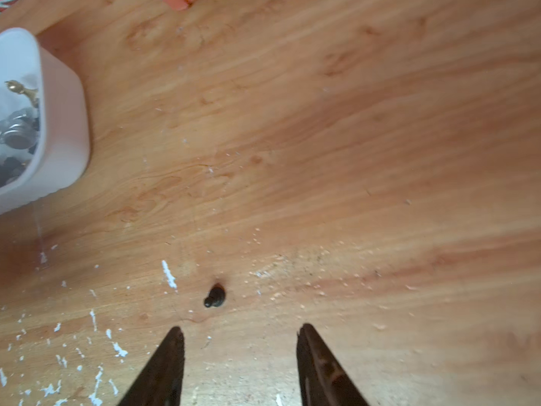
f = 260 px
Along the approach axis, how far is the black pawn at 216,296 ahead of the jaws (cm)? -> The black pawn at 216,296: 10 centimeters.
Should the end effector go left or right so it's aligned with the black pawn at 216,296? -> I'm going with left.
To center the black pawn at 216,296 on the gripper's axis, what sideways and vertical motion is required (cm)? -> You'd move 2 centimeters left and 9 centimeters down.
